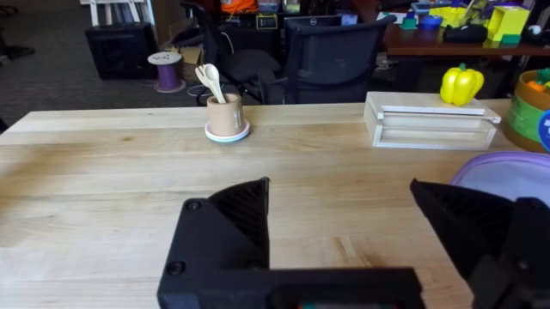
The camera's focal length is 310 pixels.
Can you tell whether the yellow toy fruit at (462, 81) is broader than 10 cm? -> Nope.
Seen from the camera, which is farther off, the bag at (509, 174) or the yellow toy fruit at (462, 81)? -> The yellow toy fruit.
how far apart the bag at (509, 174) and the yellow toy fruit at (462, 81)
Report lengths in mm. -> ~218 mm.
